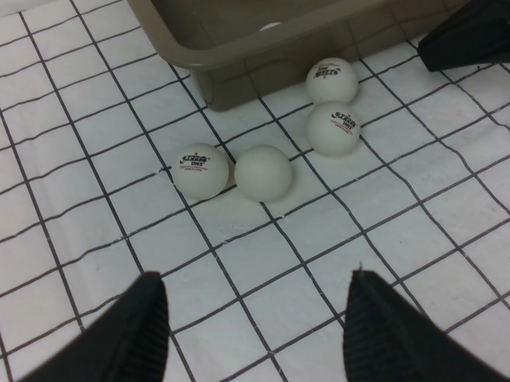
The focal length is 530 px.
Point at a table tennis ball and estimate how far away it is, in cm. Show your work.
Pixel: (332, 79)
Edges: (306, 81), (357, 79)
Apparent size = √((357 − 306)² + (81 − 79)²) = 51 px
Actual size ≈ 3.9 cm
Distance = focal length × actual size / apparent size = 530 × 3.9 / 51 = 40.5 cm
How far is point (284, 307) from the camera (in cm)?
33.5
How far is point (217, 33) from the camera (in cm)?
47.8
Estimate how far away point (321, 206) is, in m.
0.375
